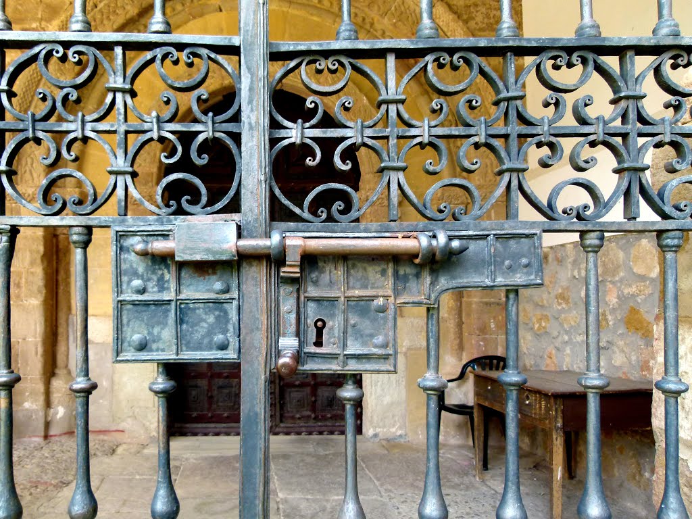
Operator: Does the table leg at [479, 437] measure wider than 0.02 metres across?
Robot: Yes.
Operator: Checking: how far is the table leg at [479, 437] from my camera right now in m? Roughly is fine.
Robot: 4.5 metres.
